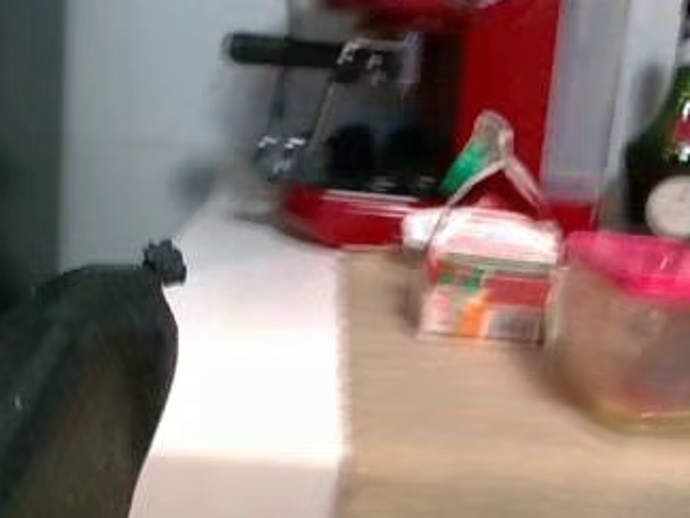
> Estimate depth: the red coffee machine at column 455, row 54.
Somewhere near 667mm.
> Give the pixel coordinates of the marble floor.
I can't spot any marble floor.
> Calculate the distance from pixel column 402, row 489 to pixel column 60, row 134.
646mm or so.
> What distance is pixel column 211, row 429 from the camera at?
Depth: 334mm.
